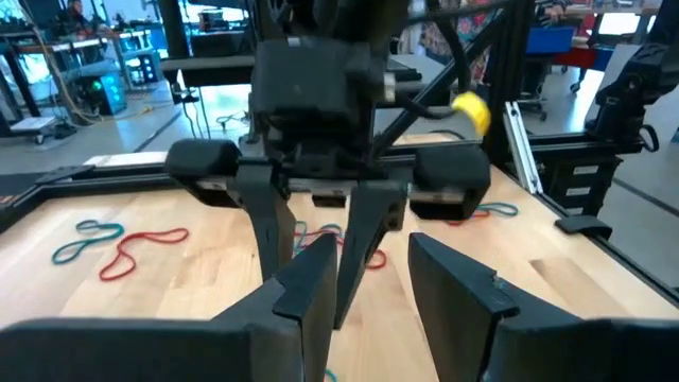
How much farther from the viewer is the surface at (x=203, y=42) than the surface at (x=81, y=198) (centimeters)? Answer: 34.2
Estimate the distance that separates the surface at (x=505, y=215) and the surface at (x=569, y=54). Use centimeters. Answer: 390.3
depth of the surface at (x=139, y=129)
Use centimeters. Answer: 359.7
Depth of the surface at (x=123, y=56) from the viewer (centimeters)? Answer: 425.9
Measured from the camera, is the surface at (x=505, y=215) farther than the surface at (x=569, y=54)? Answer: No
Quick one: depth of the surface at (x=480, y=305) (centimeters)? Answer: 6.3
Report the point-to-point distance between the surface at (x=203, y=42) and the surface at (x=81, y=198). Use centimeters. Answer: 52.1
